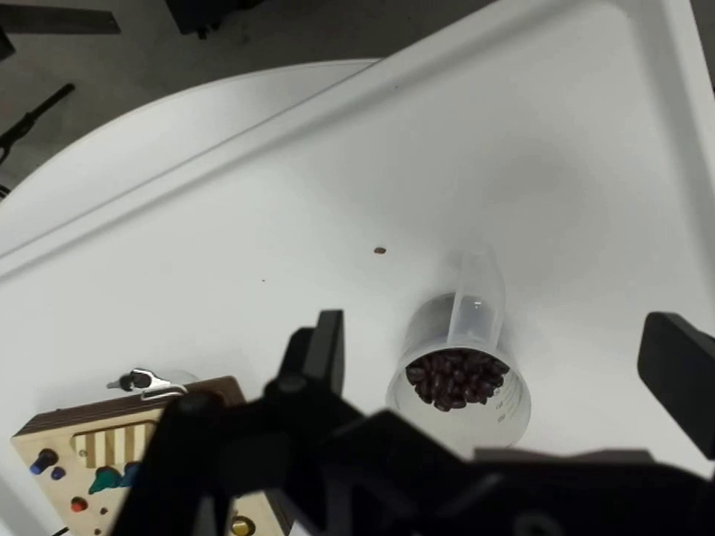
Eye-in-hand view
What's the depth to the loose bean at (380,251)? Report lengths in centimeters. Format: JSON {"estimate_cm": 38.8}
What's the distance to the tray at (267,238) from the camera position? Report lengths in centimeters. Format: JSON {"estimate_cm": 39.6}
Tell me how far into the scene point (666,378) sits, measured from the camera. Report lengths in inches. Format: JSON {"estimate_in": 5.5}
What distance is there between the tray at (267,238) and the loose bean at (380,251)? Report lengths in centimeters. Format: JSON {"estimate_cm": 8.1}
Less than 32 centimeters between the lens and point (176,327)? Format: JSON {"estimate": false}
